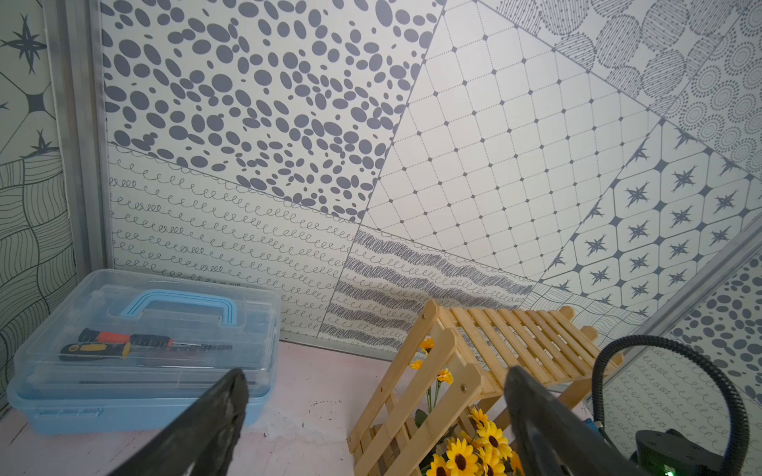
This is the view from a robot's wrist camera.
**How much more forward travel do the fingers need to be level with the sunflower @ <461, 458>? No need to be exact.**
about 9 centimeters

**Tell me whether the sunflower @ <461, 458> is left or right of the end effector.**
right

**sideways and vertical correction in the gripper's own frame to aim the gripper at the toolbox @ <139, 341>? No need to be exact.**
31 centimeters left / 18 centimeters down

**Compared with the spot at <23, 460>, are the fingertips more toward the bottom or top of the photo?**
top

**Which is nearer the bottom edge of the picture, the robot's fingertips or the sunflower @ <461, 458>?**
the sunflower @ <461, 458>

